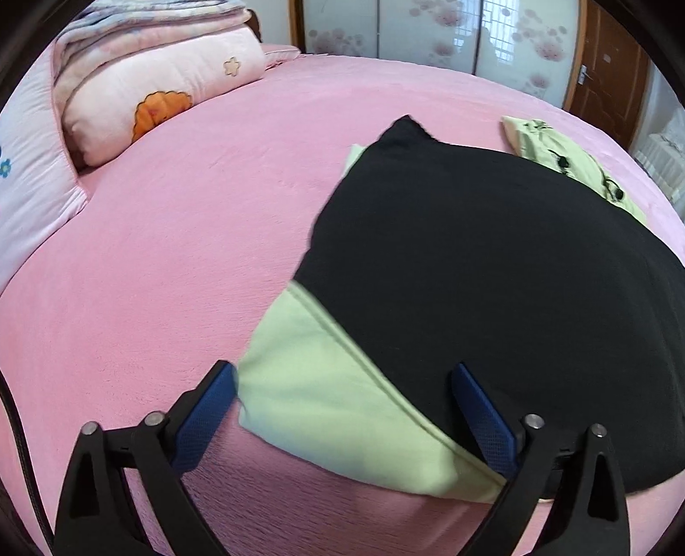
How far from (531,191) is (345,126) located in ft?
0.73

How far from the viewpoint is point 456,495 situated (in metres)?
0.07

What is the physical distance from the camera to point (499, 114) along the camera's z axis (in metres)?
0.41

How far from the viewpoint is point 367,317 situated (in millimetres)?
116

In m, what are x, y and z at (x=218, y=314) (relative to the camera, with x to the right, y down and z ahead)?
(-0.065, 0.019, 0.128)

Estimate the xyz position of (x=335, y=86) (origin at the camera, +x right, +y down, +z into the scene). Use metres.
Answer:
(-0.013, -0.414, 0.468)

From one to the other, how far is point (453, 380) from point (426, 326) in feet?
0.09

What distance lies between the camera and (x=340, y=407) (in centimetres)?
9.4

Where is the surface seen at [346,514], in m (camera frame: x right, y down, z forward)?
(0.002, 0.089, 0.071)

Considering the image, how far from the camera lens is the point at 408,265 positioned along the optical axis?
0.13 metres

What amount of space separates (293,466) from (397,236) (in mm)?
122

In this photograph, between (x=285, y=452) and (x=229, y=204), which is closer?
(x=285, y=452)

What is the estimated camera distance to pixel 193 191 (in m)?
0.21

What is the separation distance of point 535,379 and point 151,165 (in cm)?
43.7

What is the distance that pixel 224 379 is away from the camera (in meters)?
0.10

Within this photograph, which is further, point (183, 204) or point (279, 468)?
point (183, 204)

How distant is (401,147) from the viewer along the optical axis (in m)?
0.21

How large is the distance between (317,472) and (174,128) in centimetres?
54.3

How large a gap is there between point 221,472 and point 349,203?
161 mm

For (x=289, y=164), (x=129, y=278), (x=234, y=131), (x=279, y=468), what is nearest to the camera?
(x=279, y=468)

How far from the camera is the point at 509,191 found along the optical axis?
168mm

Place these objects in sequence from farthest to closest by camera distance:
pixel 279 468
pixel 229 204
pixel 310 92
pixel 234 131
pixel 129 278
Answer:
pixel 310 92
pixel 234 131
pixel 229 204
pixel 129 278
pixel 279 468

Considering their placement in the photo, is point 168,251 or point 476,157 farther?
point 476,157
